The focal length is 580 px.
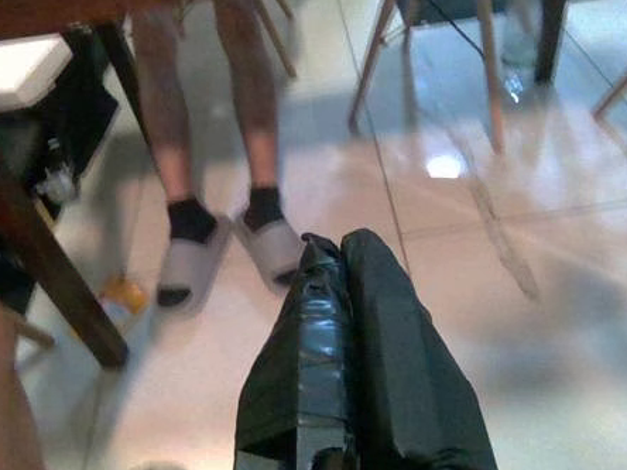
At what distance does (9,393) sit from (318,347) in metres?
0.58

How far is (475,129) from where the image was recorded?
1331mm

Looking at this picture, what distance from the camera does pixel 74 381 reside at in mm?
981

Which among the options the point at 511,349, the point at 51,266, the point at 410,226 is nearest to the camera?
the point at 51,266

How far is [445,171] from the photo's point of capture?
1248mm

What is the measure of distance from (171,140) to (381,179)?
0.45 metres

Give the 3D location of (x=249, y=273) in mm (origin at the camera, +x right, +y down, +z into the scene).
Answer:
(-123, 73, 1109)

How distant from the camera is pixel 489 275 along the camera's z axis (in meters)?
1.06

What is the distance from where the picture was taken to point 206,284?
1.06 metres

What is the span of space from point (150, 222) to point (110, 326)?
33.4 centimetres

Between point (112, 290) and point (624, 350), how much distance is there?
0.88 metres

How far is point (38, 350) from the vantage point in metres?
1.03

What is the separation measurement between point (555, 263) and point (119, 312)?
79.0 centimetres

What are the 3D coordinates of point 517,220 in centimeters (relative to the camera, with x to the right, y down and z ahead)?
(38.9, -2.7, 113.5)

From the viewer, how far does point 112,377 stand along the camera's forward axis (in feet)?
3.22

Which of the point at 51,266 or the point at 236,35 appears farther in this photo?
the point at 236,35

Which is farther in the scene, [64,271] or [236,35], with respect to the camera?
[236,35]

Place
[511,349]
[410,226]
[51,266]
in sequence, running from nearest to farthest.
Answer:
[51,266] → [511,349] → [410,226]

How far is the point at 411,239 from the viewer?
1.13 m

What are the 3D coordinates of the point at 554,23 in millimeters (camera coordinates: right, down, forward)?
(531, -468, 1286)

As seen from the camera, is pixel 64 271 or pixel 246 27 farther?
pixel 246 27

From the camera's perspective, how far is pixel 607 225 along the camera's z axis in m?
1.10

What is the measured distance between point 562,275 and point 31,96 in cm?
109.7
